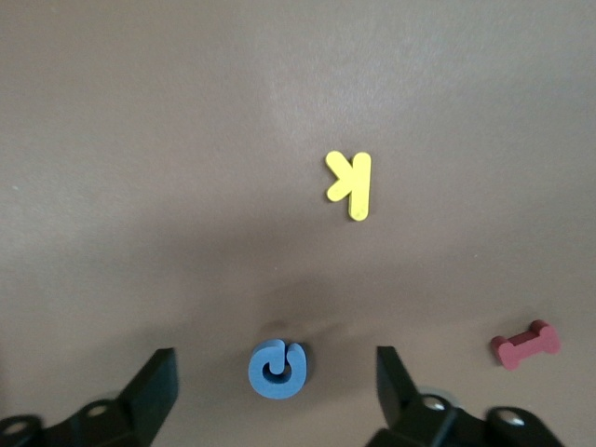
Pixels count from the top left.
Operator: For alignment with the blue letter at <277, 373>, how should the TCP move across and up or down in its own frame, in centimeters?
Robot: Left 0.2 centimeters; down 2.8 centimeters
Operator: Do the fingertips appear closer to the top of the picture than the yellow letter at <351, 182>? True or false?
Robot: False
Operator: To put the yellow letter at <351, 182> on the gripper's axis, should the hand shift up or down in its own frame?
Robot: Up
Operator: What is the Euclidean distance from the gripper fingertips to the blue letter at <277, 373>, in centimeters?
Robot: 4.4 centimeters
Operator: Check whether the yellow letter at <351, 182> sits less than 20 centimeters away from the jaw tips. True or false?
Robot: True
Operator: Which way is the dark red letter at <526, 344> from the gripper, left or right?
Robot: Right
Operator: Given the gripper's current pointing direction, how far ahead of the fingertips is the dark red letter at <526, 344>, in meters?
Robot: 0.027 meters
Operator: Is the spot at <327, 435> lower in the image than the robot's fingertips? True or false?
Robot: True
